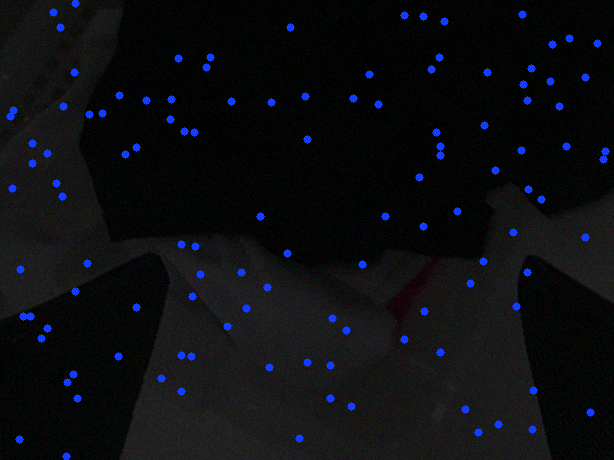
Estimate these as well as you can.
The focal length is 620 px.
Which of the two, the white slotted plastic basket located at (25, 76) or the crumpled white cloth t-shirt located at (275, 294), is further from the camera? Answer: The white slotted plastic basket.
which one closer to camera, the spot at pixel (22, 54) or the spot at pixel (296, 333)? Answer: The spot at pixel (296, 333).
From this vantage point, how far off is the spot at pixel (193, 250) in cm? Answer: ~28cm.
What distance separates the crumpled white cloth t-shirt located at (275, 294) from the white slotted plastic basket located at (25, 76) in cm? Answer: ~17cm.
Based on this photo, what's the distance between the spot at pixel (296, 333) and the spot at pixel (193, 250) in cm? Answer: ~6cm.
